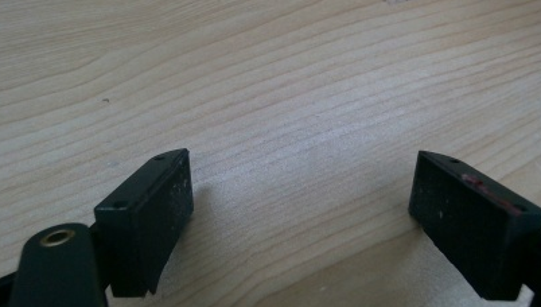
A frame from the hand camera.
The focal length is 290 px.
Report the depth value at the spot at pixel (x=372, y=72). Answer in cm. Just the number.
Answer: 12.8
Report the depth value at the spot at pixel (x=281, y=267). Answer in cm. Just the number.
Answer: 9.5
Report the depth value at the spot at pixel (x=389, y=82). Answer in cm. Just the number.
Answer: 12.5
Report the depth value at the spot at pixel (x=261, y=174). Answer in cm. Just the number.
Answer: 10.8
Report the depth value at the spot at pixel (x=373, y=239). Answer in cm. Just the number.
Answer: 9.8
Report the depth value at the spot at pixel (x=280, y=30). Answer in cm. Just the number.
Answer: 13.9
